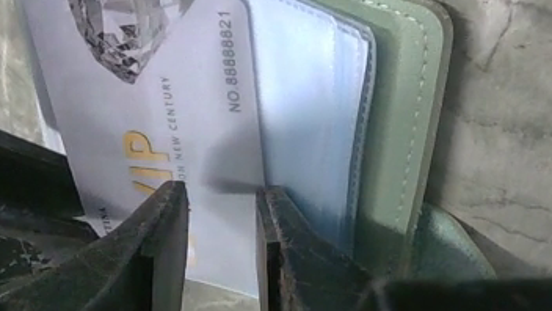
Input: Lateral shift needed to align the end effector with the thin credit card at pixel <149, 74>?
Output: 20 millimetres left
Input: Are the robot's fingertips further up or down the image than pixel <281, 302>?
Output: Up
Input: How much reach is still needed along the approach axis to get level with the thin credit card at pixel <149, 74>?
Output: Roughly 18 millimetres
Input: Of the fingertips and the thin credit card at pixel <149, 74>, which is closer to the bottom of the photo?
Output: The fingertips
